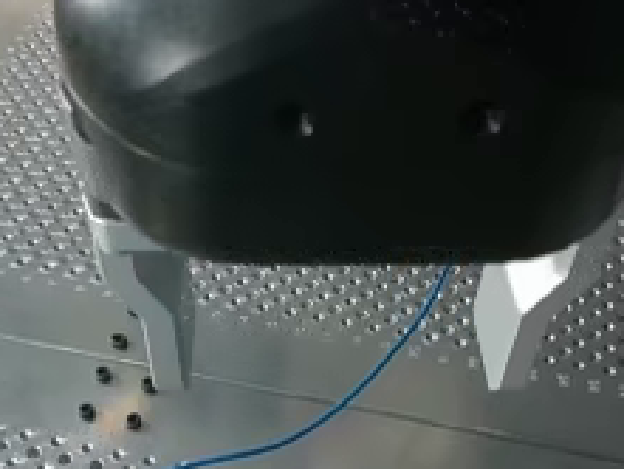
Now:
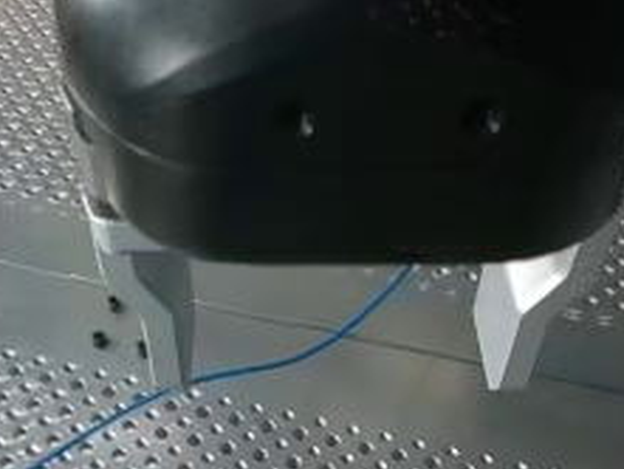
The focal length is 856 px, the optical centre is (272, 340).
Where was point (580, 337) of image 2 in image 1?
[567, 401]
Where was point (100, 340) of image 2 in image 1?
[88, 412]
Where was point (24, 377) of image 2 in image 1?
[10, 451]
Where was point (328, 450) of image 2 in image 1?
out of view
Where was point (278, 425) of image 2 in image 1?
out of view
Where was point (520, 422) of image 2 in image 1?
out of view
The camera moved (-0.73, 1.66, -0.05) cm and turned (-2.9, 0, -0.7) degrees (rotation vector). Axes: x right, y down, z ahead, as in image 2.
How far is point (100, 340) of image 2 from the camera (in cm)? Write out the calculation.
Same point in image 1: (88, 412)
Lens distortion: small
Corrected for the turn = (88, 412) rotated by (2.9, 0, 0.7) degrees = (88, 366)
Disparity in y = 366 - 340 = 26 px
Pixels from centre = 366 - 340 = 26 px
Depth = (focal length · move down - pixels from centre · move ahead) / disparity = (856 · 1.66 - 26 · (-0.05)) / 26 = (1420.96 - (-1.3)) / 26 = 1422.26 / 26 = 54.7 cm
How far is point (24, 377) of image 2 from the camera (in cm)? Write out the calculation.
Same point in image 1: (10, 451)
Lens distortion: small
Corrected for the turn = (10, 451) rotated by (2.9, 0, 0.7) degrees = (10, 404)
Disparity in y = 404 - 377 = 27 px
Pixels from centre = 404 - 340 = 64 px
Depth = (focal length · move down - pixels from centre · move ahead) / disparity = (856 · 1.66 - 64 · (-0.05)) / 27 = (1420.96 - (-3.2)) / 27 = 1424.16 / 27 = 52.7 cm
